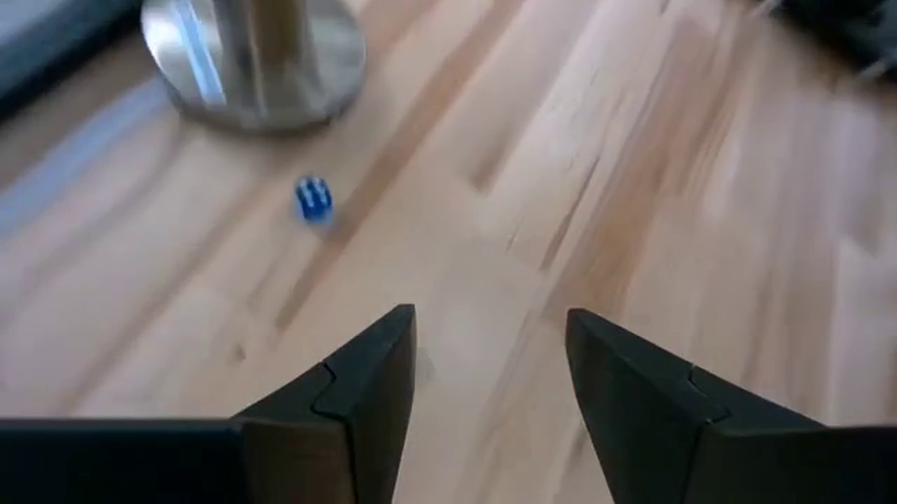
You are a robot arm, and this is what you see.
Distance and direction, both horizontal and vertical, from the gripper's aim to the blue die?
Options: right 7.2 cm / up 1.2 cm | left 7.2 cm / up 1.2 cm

left 7.2 cm / up 1.2 cm

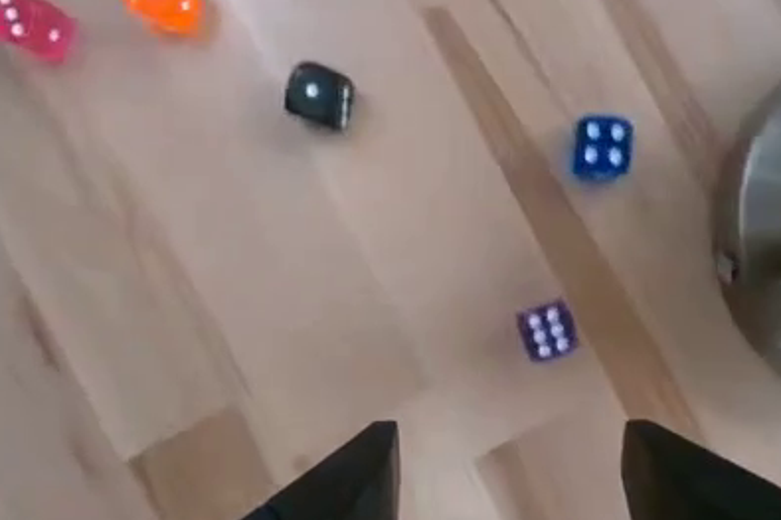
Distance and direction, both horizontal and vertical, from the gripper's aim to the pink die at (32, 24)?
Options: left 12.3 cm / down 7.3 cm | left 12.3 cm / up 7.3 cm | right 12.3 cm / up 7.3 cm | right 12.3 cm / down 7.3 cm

left 12.3 cm / up 7.3 cm

